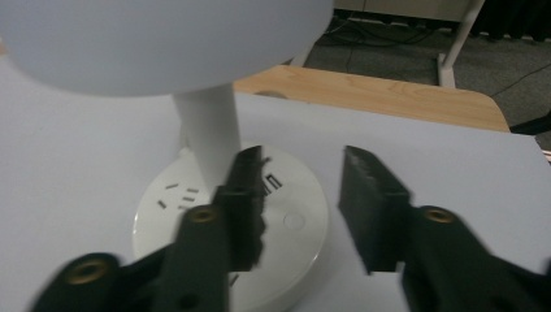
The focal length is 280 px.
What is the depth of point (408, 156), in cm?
24.2
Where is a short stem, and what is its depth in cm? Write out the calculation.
Location: (208, 139)
Edges: (189, 144), (240, 133)
Apparent size = √((240 - 189)² + (144 - 133)²) = 52 px
Physical size ≈ 2.2 cm
Depth = focal length · physical size / apparent size = 280 · 2.2 / 52 = 11.8 cm
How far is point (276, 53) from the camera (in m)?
0.068
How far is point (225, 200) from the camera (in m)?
0.074
